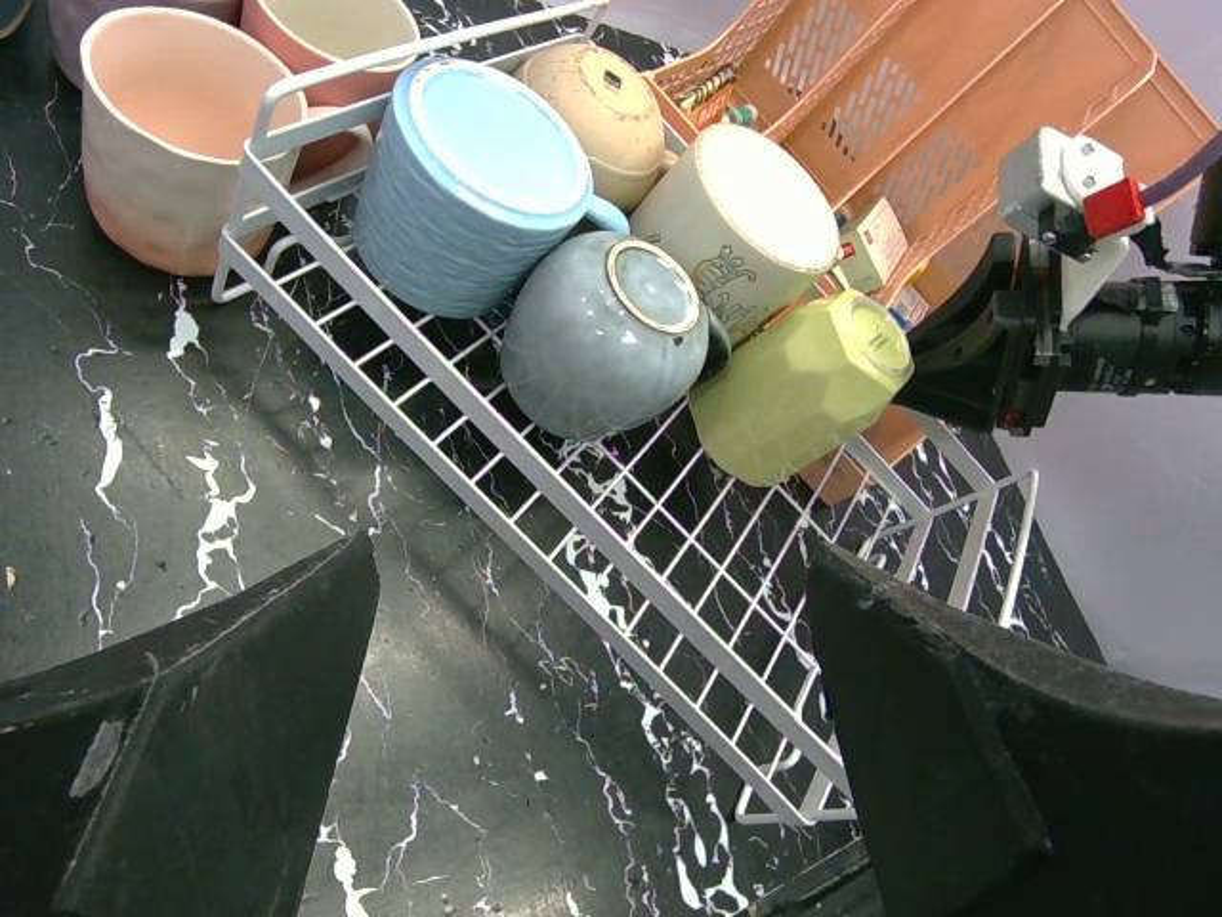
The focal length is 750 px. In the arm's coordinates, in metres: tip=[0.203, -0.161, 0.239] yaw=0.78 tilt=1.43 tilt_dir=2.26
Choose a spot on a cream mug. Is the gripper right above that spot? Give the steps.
Cream mug: at (176, 81)
Where the gripper would land: (311, 736)
Error right in the image ≈ -0.131 m
Error up in the image ≈ 0.269 m
Image right, in the arm's axes = (cos(yaw), sin(yaw)) = (cos(0.78), sin(0.78)) = (0.711, 0.703)
Image up, in the arm's axes = (-sin(yaw), cos(yaw)) = (-0.703, 0.711)
Move = error right × image right + error up × image up = -0.131 × (0.711, 0.703) + 0.269 × (-0.703, 0.711) = (-0.282, 0.099) m
Goal = tip + move = (0.203, -0.161) + (-0.282, 0.099) = (-0.079, -0.062) m
Distance to move = √((-0.282)² + 0.099²) = 0.299 m
Lined up (within 0.02 m)? 0.299 ≥ 0.02, so no
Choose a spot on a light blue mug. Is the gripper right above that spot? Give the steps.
Light blue mug: at (482, 180)
Where the gripper would land: (311, 736)
Error right in the image ≈ 0.000 m
Error up in the image ≈ 0.211 m
Image right, in the arm's axes = (cos(yaw), sin(yaw)) = (cos(0.78), sin(0.78)) = (0.711, 0.703)
Image up, in the arm's axes = (-sin(yaw), cos(yaw)) = (-0.703, 0.711)
Move = error right × image right + error up × image up = 0.000 × (0.711, 0.703) + 0.211 × (-0.703, 0.711) = (-0.148, 0.150) m
Goal = tip + move = (0.203, -0.161) + (-0.148, 0.150) = (0.055, -0.011) m
Distance to move = √((-0.148)² + 0.150²) = 0.211 m
Lined up (within 0.02 m)? 0.211 ≥ 0.02, so no
